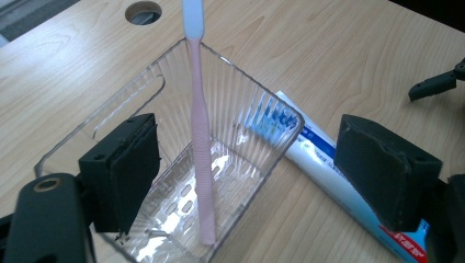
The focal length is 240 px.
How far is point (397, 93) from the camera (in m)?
0.278
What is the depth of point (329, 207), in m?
0.217
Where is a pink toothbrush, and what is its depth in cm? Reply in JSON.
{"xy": [202, 143], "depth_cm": 16.0}
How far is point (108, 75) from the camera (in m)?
0.272
